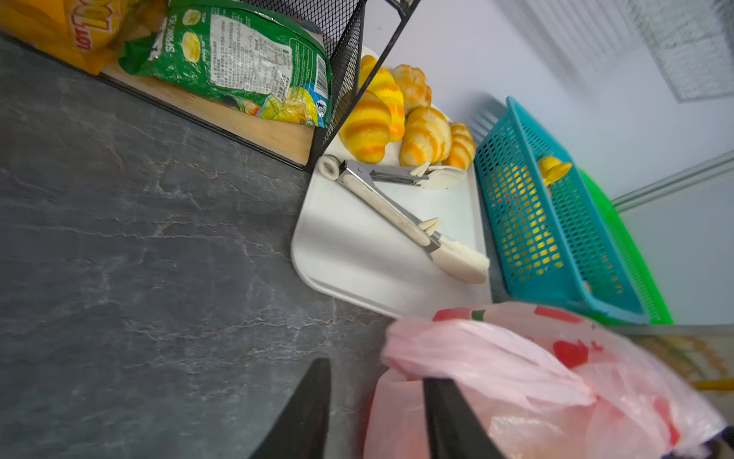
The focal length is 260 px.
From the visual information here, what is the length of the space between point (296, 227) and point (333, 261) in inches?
1.75

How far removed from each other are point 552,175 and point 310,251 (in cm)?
47.7

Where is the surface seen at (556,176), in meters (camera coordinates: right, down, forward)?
(0.346, -0.087, 0.483)

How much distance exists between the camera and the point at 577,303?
31.5 centimetres

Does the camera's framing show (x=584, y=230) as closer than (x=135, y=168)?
No

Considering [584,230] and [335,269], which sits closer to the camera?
[335,269]

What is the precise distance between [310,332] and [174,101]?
0.665 feet

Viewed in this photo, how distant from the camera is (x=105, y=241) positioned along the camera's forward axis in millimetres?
157

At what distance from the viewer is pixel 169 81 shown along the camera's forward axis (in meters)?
0.18

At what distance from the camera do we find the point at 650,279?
2.026 ft

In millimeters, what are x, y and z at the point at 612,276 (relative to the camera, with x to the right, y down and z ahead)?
(434, 85, 463)

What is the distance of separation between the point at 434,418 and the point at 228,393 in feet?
0.49

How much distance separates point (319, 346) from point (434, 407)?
0.15 m

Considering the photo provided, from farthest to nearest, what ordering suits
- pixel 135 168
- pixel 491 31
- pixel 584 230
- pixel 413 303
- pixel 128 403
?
pixel 584 230 > pixel 491 31 > pixel 413 303 > pixel 135 168 > pixel 128 403

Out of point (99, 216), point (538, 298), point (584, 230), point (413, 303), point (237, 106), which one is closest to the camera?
point (99, 216)

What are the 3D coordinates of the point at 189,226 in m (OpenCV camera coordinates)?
(-0.132, 0.001, 0.186)

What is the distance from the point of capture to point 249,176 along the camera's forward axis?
8.95 inches

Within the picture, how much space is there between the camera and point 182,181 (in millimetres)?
196

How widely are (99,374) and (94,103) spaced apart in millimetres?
169

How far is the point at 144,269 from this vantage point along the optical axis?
163 millimetres

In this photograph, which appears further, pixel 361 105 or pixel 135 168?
pixel 361 105

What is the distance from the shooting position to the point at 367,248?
0.27 meters

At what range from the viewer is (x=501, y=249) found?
41.8 centimetres
